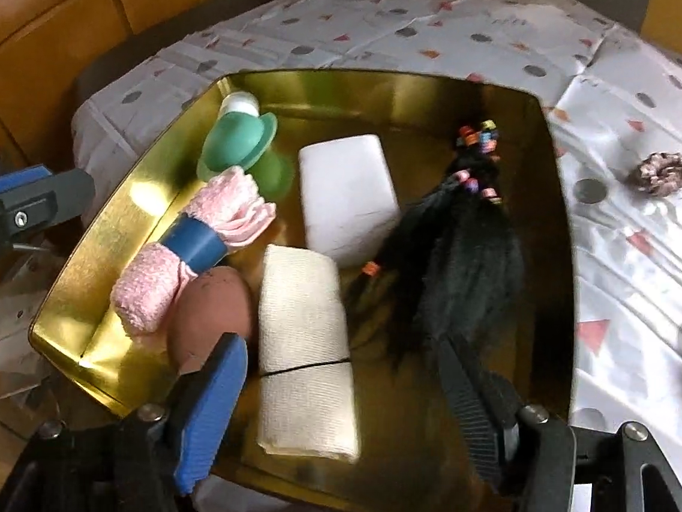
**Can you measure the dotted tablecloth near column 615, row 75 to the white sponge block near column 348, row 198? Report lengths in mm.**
Roughly 425 mm in a straight line.

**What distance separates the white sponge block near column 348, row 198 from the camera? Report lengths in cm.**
About 22.5 cm.

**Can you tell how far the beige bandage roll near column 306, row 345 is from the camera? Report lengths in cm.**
Close to 16.2 cm.

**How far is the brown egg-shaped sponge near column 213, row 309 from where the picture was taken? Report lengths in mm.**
166 mm.

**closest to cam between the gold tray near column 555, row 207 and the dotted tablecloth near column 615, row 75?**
I'd say the gold tray.

